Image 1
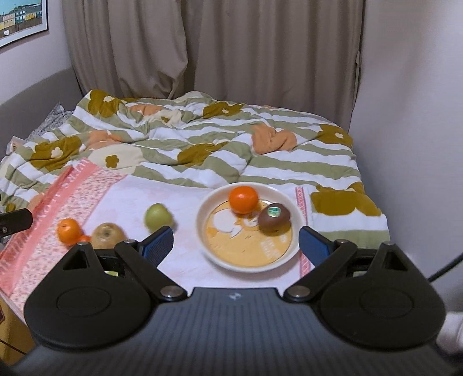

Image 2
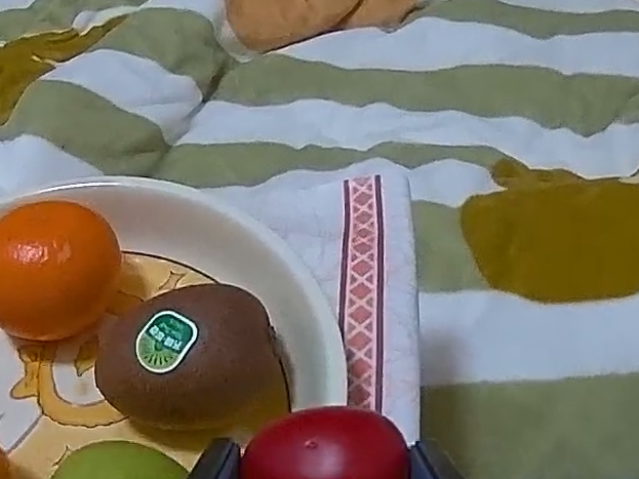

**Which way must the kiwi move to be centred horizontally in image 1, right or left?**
right

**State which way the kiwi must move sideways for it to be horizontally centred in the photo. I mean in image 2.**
right

